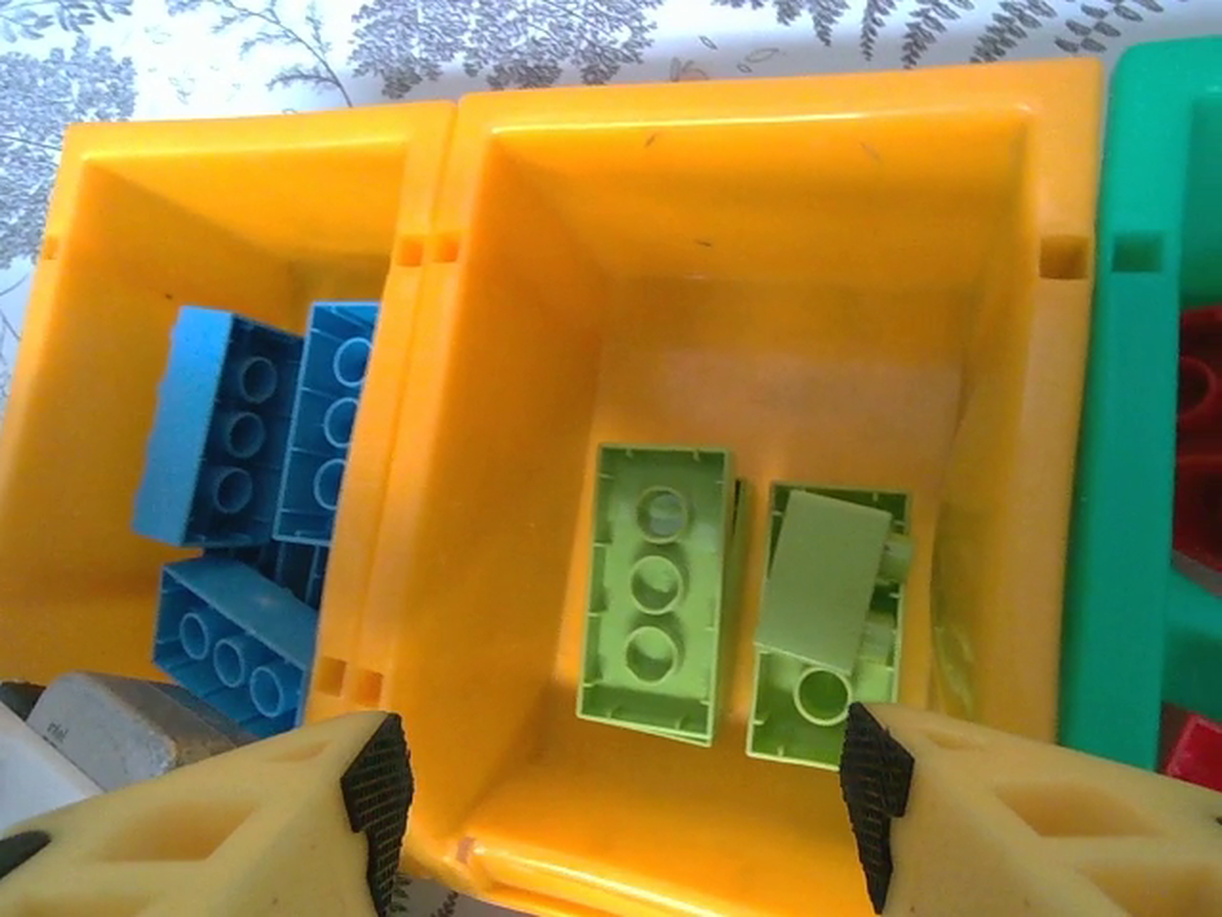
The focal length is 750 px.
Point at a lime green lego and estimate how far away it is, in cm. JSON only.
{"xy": [669, 505], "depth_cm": 17.2}
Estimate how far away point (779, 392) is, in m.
0.20
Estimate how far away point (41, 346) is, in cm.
17.8
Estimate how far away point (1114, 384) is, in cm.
10.9
